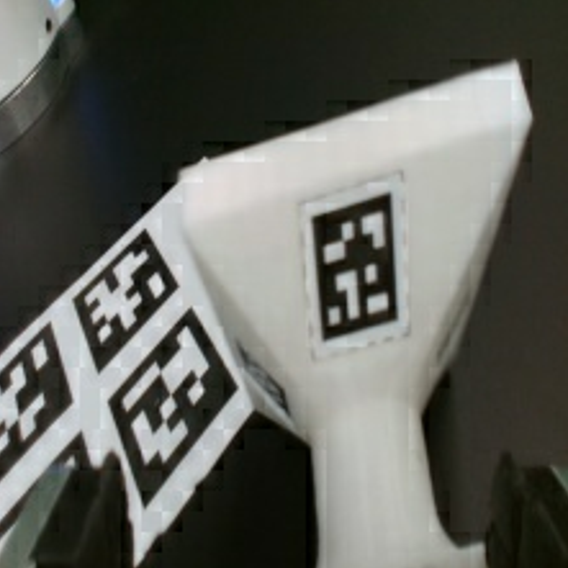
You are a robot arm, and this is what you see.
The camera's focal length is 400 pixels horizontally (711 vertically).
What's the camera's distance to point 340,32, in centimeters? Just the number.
32.2
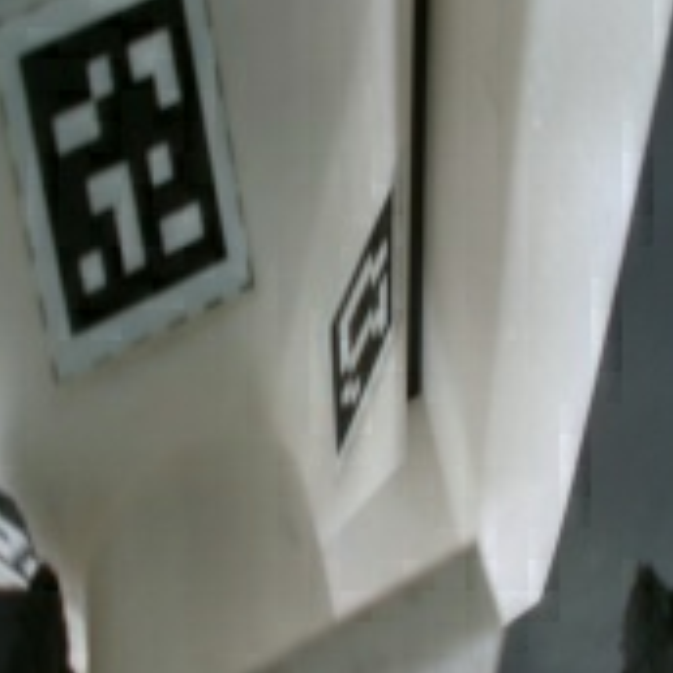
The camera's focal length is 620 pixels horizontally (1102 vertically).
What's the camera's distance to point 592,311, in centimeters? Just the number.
10.2
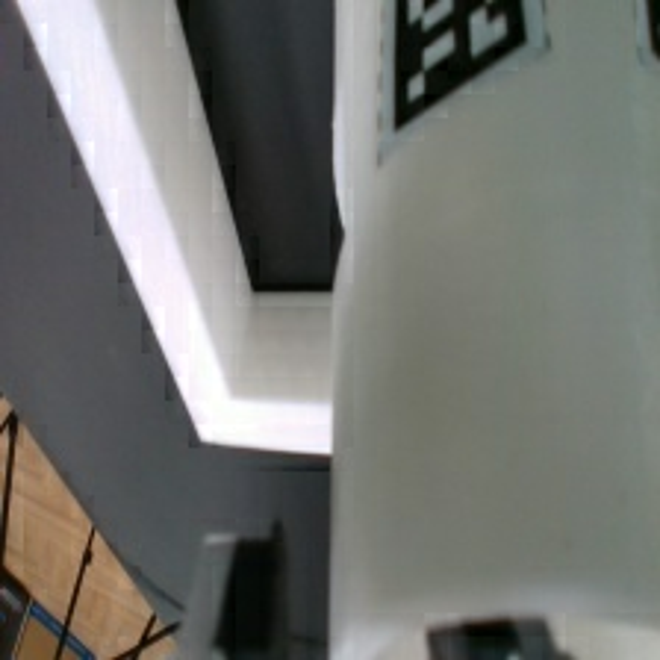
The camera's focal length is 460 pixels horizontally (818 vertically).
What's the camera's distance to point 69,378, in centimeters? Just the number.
25.0
